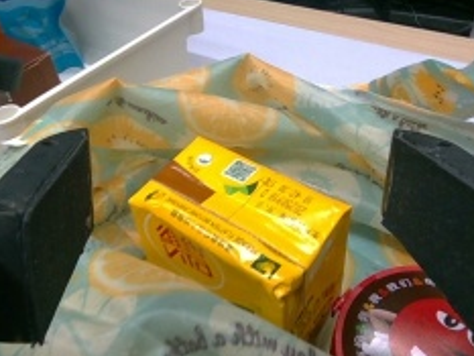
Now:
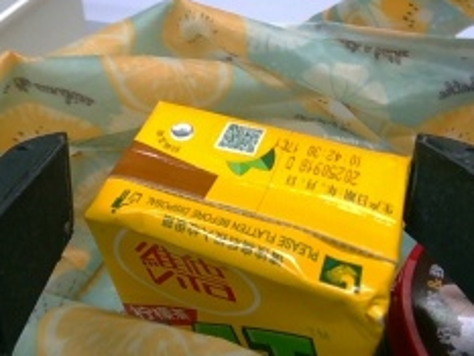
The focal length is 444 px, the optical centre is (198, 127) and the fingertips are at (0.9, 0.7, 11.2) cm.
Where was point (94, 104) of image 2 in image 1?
[166, 124]
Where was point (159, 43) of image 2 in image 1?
[229, 87]
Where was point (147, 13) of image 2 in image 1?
[223, 63]
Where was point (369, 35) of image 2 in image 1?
[395, 106]
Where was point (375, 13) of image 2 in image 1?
[413, 87]
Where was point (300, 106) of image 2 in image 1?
[344, 157]
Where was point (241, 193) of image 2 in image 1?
[224, 205]
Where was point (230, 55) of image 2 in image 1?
[284, 105]
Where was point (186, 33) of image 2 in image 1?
[250, 83]
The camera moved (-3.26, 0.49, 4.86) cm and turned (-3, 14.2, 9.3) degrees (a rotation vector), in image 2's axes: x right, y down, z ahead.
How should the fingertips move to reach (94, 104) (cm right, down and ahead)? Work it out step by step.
In image 1: (166, 124)
Lens distortion: small
Without the rotation = (166, 124) rotated by (3, -14.2, -9.3) degrees = (49, 115)
Disparity in x = 49 − 94 = -45 px
Pixels from centre = 49 − 198 = -149 px
Depth = (focal length × move right − pixels from centre × move ahead) / disparity = (444 × (-3.26) − (-149) × 4.86) / (-45) = (-1447.44 − (-724.14)) / (-45) = -723.3 / (-45) = 16.1 cm
Right of the camera = (x − centre x) × depth / focal length = (94 − 198) × 16.1 / 444 = -3.8 cm
Down from the camera = (y − centre y) × depth / focal length = (104 − 127) × 16.1 / 444 = -0.8 cm
Offset = (right, down, depth) − fingertips = (-3.8, -0.8, 16.1) − (0.9, 0.7, 11.2) = (-4.7, -1.5, 4.9) cm
Is that point where the fingertips would close? no
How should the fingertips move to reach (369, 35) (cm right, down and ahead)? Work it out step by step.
In image 1: (395, 106)
Lens distortion: small
Without the rotation = (395, 106) rotated by (3, -14.2, -9.3) degrees = (268, 64)
Disparity in x = 268 − 369 = -101 px
Pixels from centre = 268 − 198 = 70 px
Depth = (focal length × move right − pixels from centre × move ahead) / disparity = (444 × (-3.26) − 70 × 4.86) / (-101) = (-1447.44 − 340.2) / (-101) = -1787.64 / (-101) = 17.7 cm
Right of the camera = (x − centre x) × depth / focal length = (369 − 198) × 17.7 / 444 = 6.8 cm
Down from the camera = (y − centre y) × depth / focal length = (35 − 127) × 17.7 / 444 = -3.7 cm
Offset = (right, down, depth) − fingertips = (6.8, -3.7, 17.7) − (0.9, 0.7, 11.2) = (5.9, -4.4, 6.5) cm
Is that point where the fingertips would close? no
